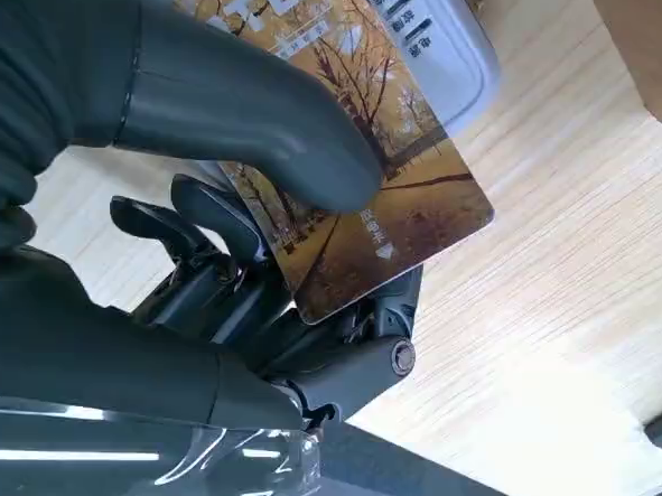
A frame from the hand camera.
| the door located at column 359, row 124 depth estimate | not found |
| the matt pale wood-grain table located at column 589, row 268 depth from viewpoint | 22 centimetres |
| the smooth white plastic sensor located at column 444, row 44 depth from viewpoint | 13 centimetres |
